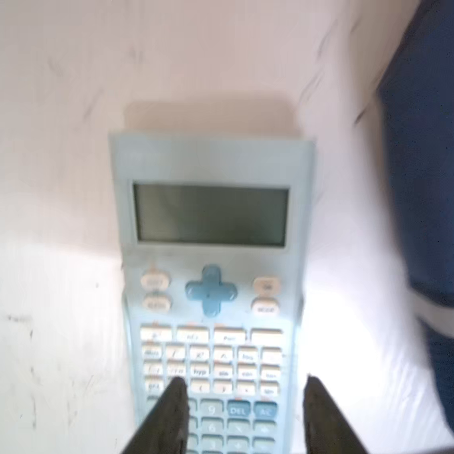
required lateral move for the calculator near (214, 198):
Left.
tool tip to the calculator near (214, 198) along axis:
1.2 in.
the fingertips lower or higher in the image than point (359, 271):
Lower.
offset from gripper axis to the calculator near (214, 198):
Left 0.5 in, then up 2.2 in.
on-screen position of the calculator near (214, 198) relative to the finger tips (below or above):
Above.
